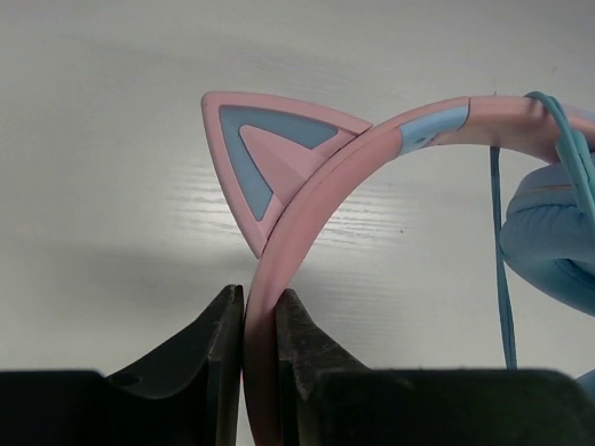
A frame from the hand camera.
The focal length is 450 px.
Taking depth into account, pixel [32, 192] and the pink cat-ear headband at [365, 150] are 21.1 centimetres apart.
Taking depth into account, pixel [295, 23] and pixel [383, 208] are 14.8 centimetres apart.
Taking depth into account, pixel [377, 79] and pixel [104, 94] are 19.4 centimetres apart.
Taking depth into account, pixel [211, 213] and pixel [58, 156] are 9.6 centimetres apart.
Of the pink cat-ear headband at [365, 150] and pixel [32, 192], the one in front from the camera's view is the pink cat-ear headband at [365, 150].
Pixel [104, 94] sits 27.6 centimetres from the camera.
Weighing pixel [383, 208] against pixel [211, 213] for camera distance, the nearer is pixel [211, 213].
